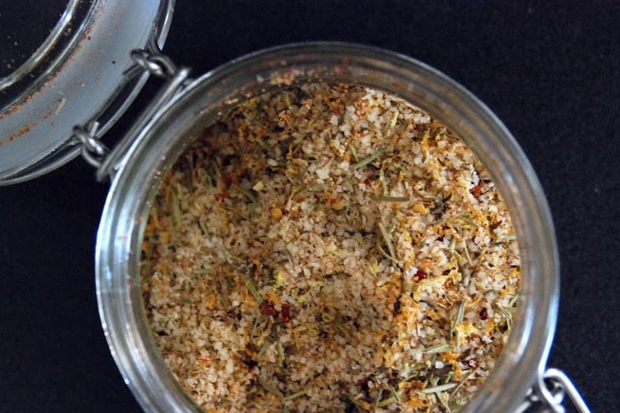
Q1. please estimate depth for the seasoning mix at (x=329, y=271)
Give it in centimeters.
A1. 25.4

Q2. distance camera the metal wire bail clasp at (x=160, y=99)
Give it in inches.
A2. 9.6

